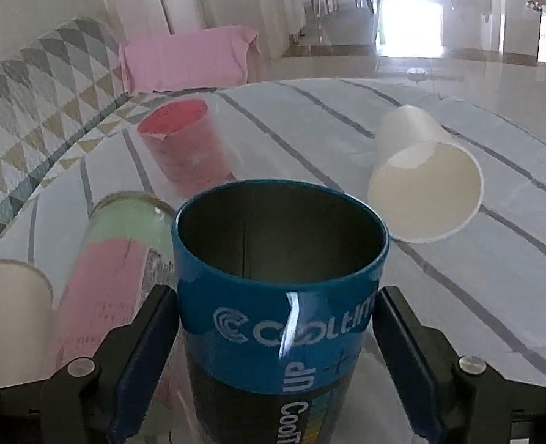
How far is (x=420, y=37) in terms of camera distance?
8.460ft

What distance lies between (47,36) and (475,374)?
164.2 cm

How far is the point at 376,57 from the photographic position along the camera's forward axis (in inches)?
93.28

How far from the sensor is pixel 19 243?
0.299 meters

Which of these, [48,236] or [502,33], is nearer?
[48,236]

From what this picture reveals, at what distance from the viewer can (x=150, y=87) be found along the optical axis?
4.689ft

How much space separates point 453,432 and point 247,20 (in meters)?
2.698

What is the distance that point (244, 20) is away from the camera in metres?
2.346

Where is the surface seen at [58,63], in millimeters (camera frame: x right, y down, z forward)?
(-816, -585, 1171)

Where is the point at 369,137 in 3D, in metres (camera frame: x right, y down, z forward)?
(0.086, -0.075, 0.322)

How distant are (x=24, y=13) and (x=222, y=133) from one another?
1.464 m

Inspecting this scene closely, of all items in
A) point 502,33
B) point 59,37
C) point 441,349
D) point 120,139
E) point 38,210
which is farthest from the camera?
point 502,33

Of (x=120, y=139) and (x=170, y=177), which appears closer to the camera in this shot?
(x=170, y=177)

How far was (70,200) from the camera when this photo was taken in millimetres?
334

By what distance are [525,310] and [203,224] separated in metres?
0.177

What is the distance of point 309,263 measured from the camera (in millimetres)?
135

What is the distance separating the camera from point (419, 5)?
3.173 meters

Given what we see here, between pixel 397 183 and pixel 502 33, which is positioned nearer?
pixel 397 183

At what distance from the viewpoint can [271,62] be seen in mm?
2526

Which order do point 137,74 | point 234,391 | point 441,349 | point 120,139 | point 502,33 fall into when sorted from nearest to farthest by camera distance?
point 441,349 → point 234,391 → point 120,139 → point 137,74 → point 502,33

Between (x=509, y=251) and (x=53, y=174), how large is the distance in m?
1.267

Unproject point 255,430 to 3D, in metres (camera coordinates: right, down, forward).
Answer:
(-0.006, 0.071, 0.114)

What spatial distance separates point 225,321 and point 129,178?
28.6 cm
